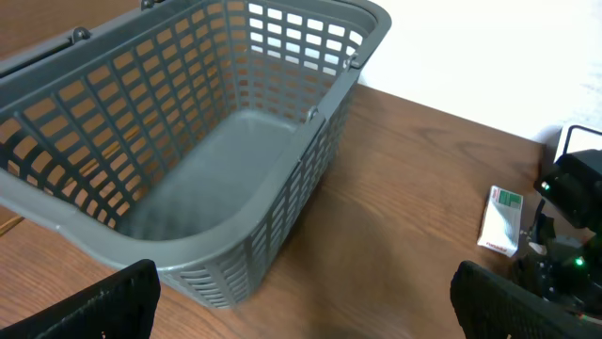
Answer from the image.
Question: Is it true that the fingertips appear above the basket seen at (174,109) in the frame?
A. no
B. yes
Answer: A. no

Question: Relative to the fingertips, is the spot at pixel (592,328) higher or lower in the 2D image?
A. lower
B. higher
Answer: A. lower

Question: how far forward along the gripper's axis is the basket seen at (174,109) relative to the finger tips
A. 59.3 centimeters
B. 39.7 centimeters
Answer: B. 39.7 centimeters

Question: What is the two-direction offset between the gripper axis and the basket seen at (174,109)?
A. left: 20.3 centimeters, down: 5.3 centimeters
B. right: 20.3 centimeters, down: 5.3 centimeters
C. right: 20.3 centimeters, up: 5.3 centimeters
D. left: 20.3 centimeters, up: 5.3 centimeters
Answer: A. left: 20.3 centimeters, down: 5.3 centimeters

